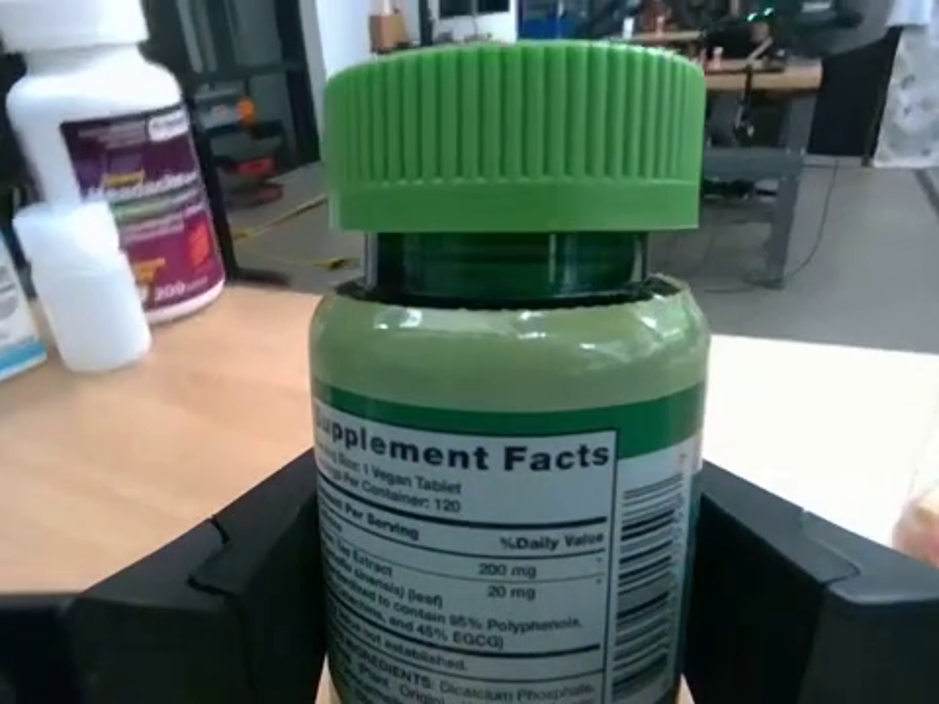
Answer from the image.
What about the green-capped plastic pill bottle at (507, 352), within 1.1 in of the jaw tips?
no
